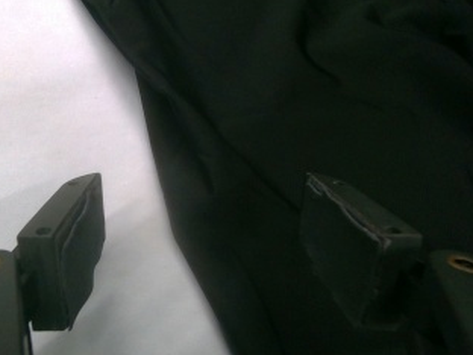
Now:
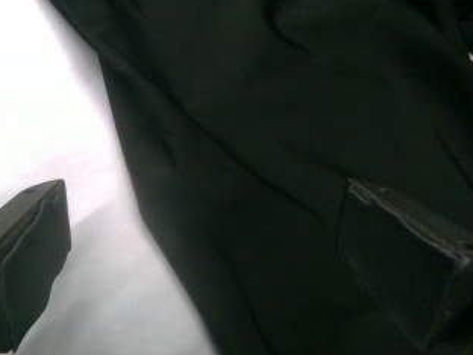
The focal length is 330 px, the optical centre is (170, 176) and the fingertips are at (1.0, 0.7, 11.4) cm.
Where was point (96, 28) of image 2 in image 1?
[138, 47]
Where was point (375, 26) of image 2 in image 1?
[403, 56]
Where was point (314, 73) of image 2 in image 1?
[341, 97]
